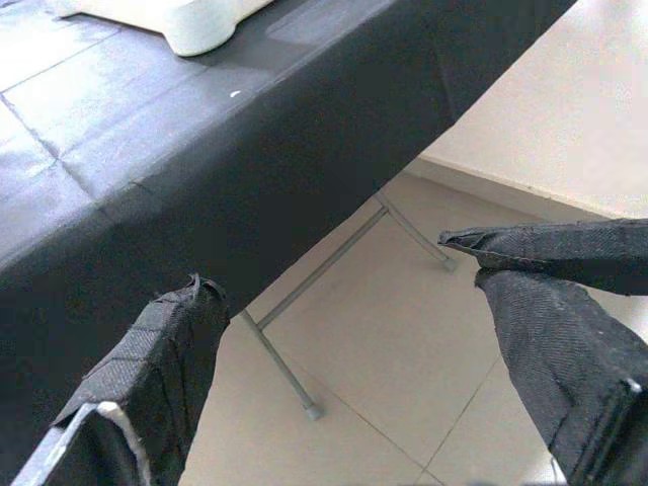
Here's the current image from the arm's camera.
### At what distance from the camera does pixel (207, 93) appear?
0.282 m.

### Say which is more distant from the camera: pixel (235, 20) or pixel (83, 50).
Pixel (83, 50).

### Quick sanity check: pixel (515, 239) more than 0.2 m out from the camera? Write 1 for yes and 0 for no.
0

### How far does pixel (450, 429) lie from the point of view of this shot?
0.801 m.

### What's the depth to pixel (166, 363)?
0.069 m.

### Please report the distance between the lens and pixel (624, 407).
0.057 m.

